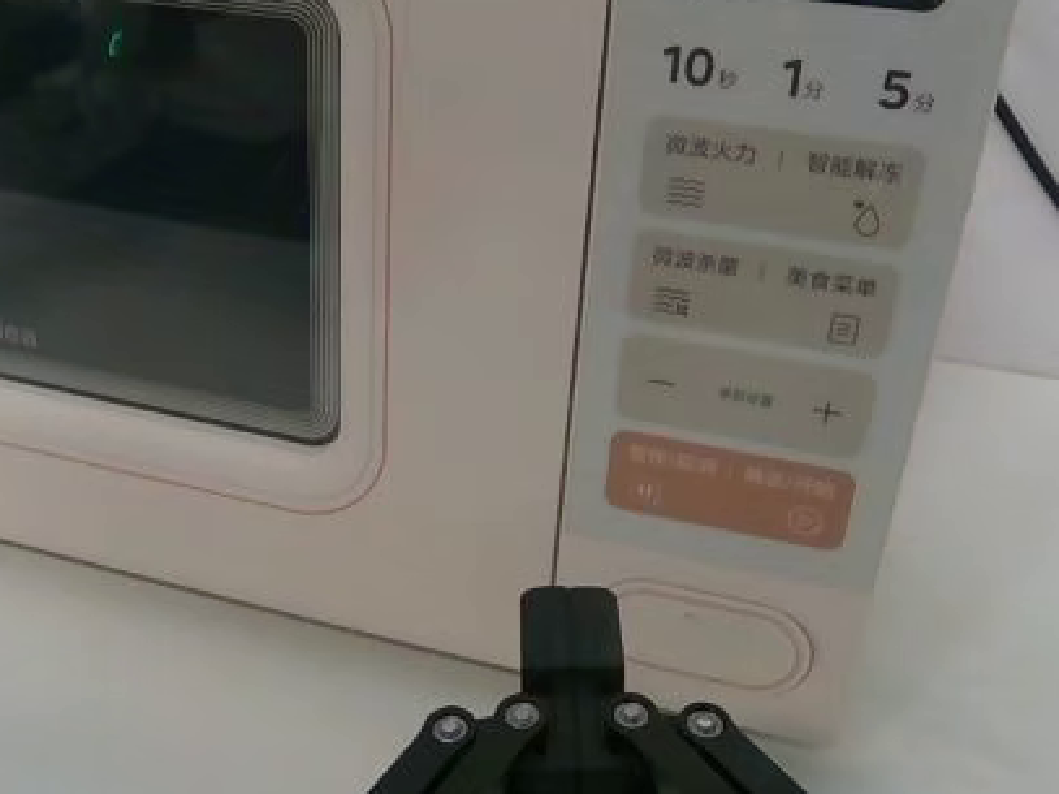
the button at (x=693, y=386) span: 2.3 inches
